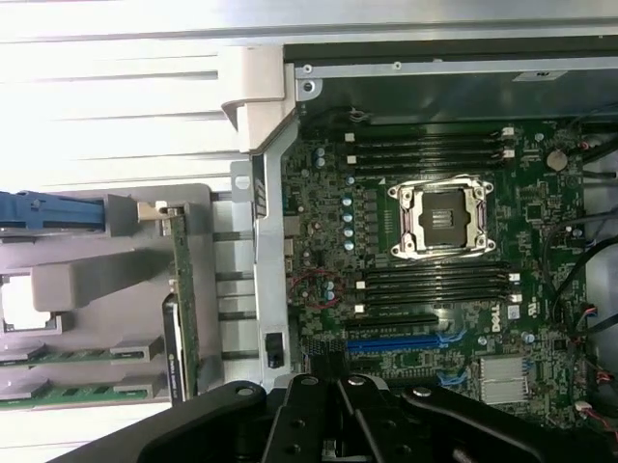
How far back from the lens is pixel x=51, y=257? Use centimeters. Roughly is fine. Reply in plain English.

Looks like 36 centimeters.

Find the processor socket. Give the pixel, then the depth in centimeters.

x=441, y=220, 36 centimeters

